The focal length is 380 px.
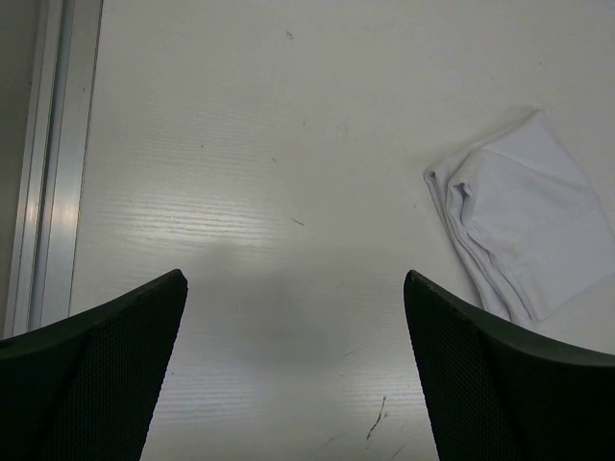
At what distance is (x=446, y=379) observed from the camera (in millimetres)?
101

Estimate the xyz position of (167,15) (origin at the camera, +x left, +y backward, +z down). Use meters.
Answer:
(0.117, -0.312, -0.182)

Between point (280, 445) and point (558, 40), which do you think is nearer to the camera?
point (280, 445)

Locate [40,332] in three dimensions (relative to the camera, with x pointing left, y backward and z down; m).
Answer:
(0.061, -0.085, 0.023)

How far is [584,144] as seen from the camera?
0.407 metres

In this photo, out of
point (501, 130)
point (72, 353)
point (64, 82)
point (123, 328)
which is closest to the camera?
point (72, 353)

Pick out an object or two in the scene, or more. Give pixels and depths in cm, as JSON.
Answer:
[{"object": "clothing", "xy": [524, 230], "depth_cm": 38.0}]

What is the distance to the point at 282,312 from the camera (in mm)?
327

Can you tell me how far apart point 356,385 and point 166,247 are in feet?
0.673

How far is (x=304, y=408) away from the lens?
0.328 m

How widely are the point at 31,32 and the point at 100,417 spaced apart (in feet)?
1.081

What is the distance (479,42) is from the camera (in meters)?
0.381

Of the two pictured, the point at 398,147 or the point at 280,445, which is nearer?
the point at 280,445

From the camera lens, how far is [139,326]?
107 mm

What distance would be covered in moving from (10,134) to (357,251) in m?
0.294

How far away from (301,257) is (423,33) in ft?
0.823

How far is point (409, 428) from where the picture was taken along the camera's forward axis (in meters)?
0.351

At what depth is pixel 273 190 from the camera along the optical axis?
0.328m
